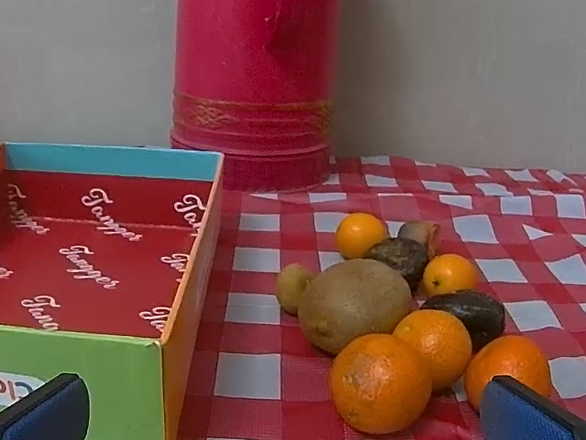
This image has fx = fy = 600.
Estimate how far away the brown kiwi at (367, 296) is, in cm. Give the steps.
Actual size ≈ 5.6 cm
Edge pixels: (299, 323), (405, 281)
Size in pixels = √((405 - 299)² + (323 - 281)²) = 114 px
Depth = focal length · actual size / size in pixels = 600 · 5.6 / 114 = 29.5 cm
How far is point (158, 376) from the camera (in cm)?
19.6
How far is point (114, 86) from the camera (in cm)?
62.8
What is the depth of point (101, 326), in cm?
30.0
